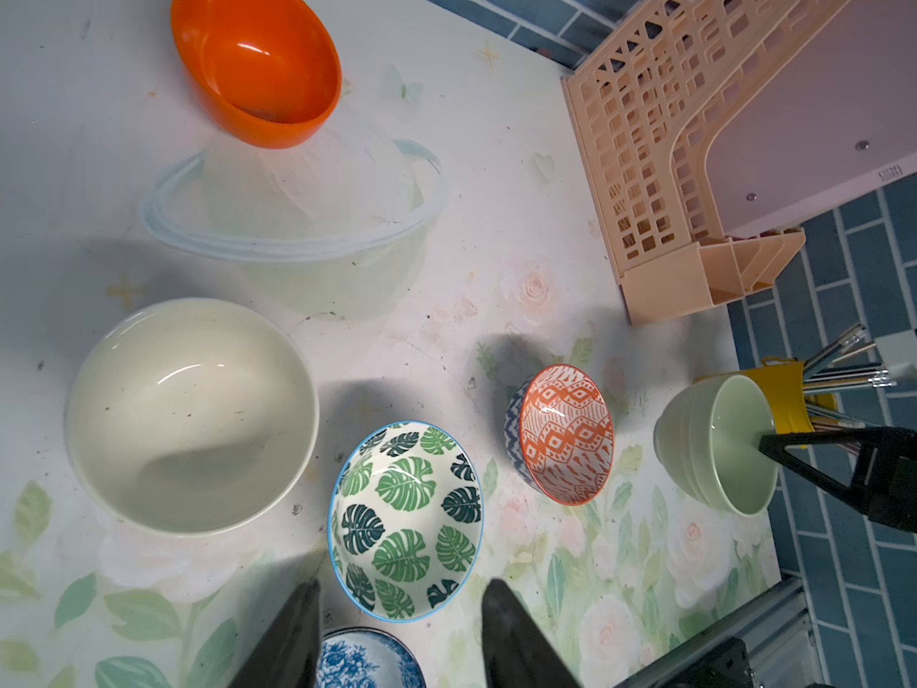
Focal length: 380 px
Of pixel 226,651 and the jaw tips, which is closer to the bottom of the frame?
Pixel 226,651 is closer to the bottom edge than the jaw tips.
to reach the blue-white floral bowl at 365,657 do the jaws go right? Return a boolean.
false
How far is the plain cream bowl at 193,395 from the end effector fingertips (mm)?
Something like 201 millimeters.
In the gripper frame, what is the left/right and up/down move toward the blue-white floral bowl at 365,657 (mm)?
It's 25 millimeters to the left and 206 millimeters down.
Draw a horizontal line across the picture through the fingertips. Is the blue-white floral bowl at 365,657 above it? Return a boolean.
False.
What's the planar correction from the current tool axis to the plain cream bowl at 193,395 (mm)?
The sideways and vertical offset from the gripper's axis to the plain cream bowl at 193,395 is 131 millimeters to the left and 37 millimeters down.
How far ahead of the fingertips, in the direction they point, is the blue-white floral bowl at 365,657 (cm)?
Roughly 9.4 centimeters.
